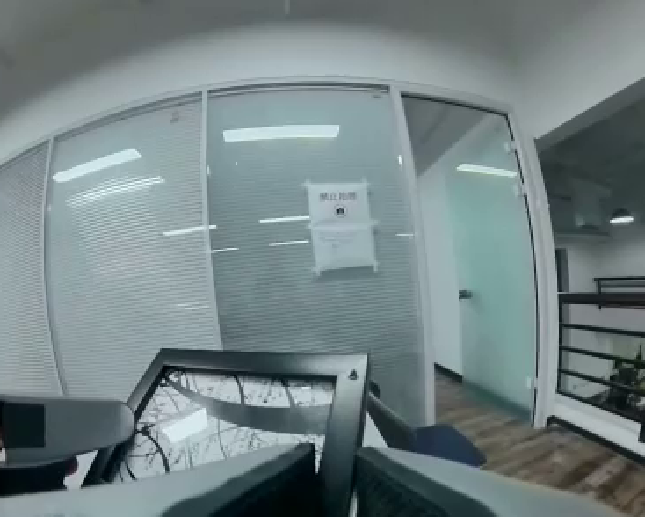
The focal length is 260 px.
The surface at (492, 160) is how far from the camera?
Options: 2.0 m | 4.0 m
2.0 m
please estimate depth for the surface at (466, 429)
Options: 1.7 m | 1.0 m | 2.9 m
1.7 m
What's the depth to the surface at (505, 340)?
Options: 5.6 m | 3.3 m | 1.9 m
1.9 m
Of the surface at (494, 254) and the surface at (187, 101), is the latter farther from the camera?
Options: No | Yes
No
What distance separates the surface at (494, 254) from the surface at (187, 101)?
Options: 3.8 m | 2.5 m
2.5 m
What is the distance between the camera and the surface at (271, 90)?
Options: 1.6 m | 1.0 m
1.6 m
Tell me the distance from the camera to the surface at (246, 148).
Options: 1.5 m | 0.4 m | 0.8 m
1.5 m
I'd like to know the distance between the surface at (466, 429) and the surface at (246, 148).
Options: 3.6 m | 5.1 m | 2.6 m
2.6 m
